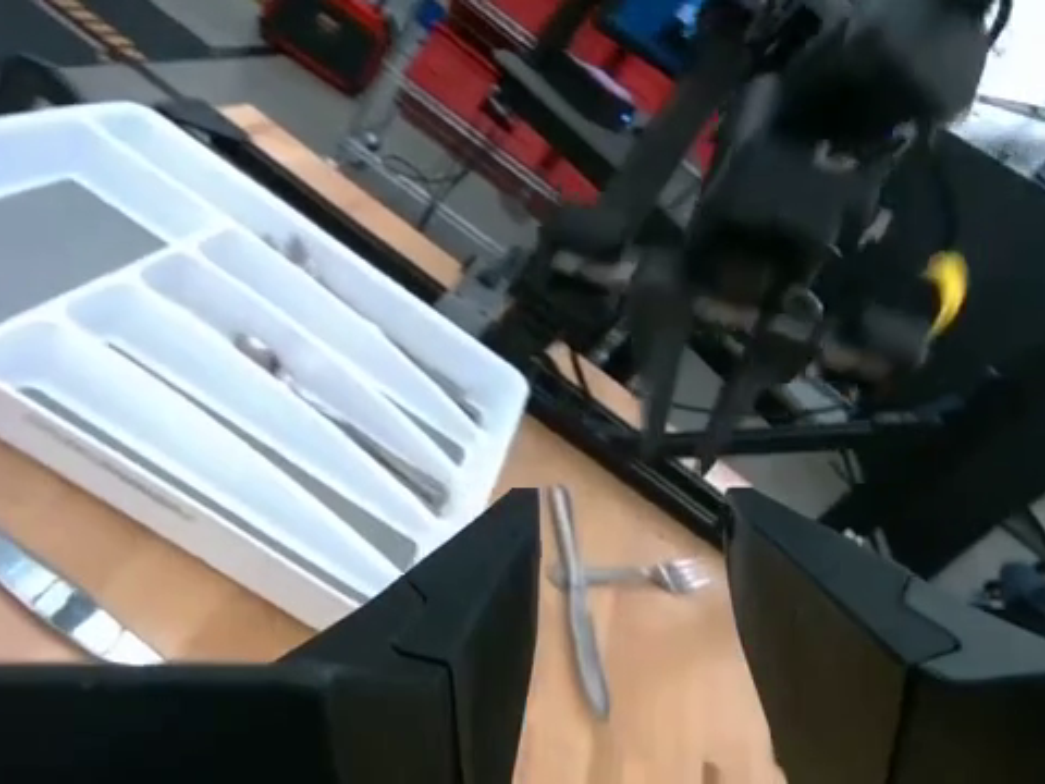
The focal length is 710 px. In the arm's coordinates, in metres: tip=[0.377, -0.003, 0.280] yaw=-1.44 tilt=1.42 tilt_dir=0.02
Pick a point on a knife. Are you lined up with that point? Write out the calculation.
Knife: pixel (51, 597)
Where the gripper would land if lowered vertically: below the picture
Offset right in the picture: about -0.101 m
Offset up in the picture: about 0.139 m
Picture right, in the arm's axes = (cos(yaw), sin(yaw)) = (cos(-1.44), sin(-1.44)) = (0.130, -0.991)
Picture up, in the arm's axes = (-sin(yaw), cos(yaw)) = (0.991, 0.130)
Move = offset right * picture right + offset up * picture up = -0.101 * (0.130, -0.991) + 0.139 * (0.991, 0.130) = (0.125, 0.118) m
New position = tip + move = (0.377, -0.003) + (0.125, 0.118) = (0.502, 0.115) m
Length of the move = sqrt(0.125^2 + 0.118^2) = 0.172 m
Lined up (within 0.02 m)? 0.172 >= 0.02, so no
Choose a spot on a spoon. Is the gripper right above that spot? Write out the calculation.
Spoon: pixel (249, 345)
Where the gripper would land if lowered vertically: below the picture
Offset right in the picture: about -0.100 m
Offset up in the picture: about 0.320 m
Picture right, in the arm's axes = (cos(yaw), sin(yaw)) = (cos(-1.44), sin(-1.44)) = (0.130, -0.991)
Picture up, in the arm's axes = (-sin(yaw), cos(yaw)) = (0.991, 0.130)
Move = offset right * picture right + offset up * picture up = -0.100 * (0.130, -0.991) + 0.320 * (0.991, 0.130) = (0.304, 0.141) m
New position = tip + move = (0.377, -0.003) + (0.304, 0.141) = (0.681, 0.138) m
Length of the move = sqrt(0.304^2 + 0.141^2) = 0.335 m
Lined up (within 0.02 m)? 0.335 >= 0.02, so no
